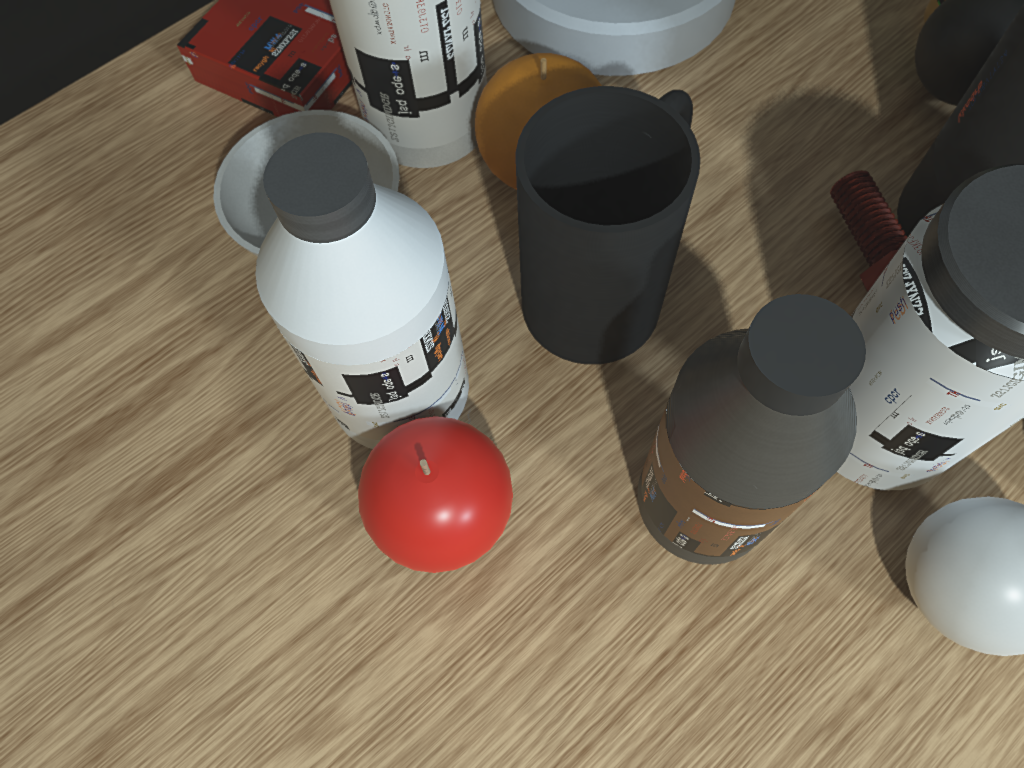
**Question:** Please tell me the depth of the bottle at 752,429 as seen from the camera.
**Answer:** 8.9 inches

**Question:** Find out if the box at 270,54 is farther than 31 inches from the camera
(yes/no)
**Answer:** no

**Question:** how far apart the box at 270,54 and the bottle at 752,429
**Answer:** 12.9 inches

